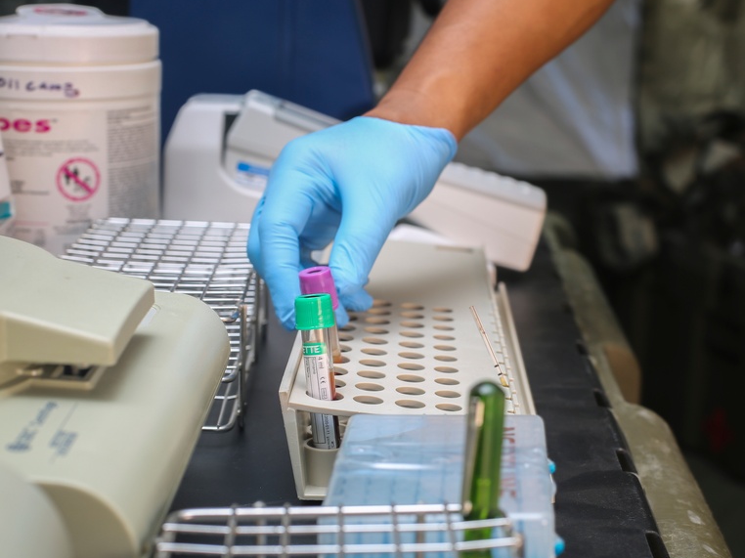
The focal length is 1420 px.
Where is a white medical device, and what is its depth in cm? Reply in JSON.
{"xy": [262, 129], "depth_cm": 102.5}
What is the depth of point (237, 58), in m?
1.174
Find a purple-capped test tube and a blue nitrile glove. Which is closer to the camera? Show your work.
Purple-capped test tube: at (323, 286), depth ≈ 72.2 cm
Blue nitrile glove: at (341, 203), depth ≈ 84.6 cm
Compare the depths: 72.2 < 84.6
Closer to the camera: purple-capped test tube
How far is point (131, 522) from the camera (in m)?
0.558
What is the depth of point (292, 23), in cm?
117.2
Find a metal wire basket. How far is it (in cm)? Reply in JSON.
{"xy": [197, 277], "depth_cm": 80.2}
